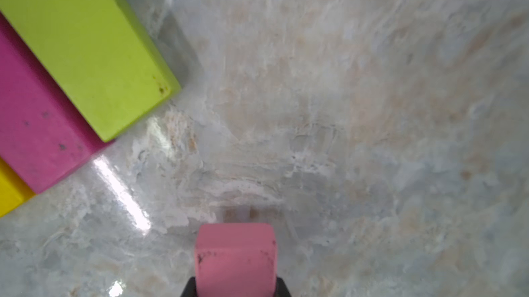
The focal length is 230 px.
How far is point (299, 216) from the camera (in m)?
0.105
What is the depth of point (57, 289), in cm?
11.2
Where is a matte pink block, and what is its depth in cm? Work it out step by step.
Pixel: (235, 250)
Edge pixels: (197, 292), (273, 292)
Size in pixels = 273 − 197 = 76 px
Physical size ≈ 2.8 cm
Depth = focal length × physical size / size in pixels = 230 × 2.8 / 76 = 8.5 cm
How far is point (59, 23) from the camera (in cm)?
6.6
